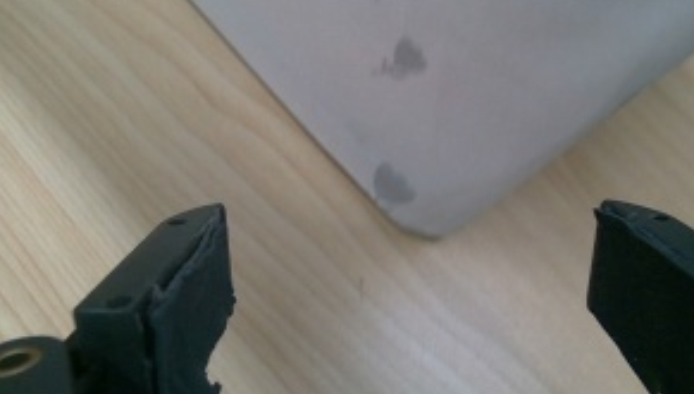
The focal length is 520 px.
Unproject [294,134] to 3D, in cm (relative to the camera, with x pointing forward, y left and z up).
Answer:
(22.6, 2.2, 2.7)

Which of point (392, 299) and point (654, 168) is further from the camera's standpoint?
point (654, 168)

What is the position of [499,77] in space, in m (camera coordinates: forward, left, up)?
(0.139, -0.042, 0.033)

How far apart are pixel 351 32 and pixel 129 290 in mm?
121

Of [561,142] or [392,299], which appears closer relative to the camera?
[561,142]

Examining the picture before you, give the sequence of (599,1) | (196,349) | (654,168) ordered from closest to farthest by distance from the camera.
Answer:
1. (196,349)
2. (599,1)
3. (654,168)

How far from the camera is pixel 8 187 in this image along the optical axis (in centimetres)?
18.5

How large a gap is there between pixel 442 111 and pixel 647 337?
0.096 metres

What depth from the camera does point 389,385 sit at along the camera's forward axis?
195 mm

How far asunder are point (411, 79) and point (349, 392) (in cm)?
11.3

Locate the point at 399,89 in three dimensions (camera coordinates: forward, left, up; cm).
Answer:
(16.7, -1.7, 3.5)

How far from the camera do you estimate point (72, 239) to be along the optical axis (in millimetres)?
185

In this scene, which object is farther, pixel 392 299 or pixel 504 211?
pixel 504 211

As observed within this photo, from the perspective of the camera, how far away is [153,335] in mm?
67

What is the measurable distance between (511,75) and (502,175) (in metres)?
0.041

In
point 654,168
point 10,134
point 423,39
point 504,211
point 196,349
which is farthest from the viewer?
point 654,168

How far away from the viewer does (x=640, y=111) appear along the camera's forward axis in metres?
0.297

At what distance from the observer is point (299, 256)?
205mm

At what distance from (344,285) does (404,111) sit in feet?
0.244

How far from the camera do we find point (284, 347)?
0.190 metres

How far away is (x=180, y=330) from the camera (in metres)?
0.073

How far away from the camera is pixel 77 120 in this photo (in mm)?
201

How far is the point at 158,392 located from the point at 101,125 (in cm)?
16.0
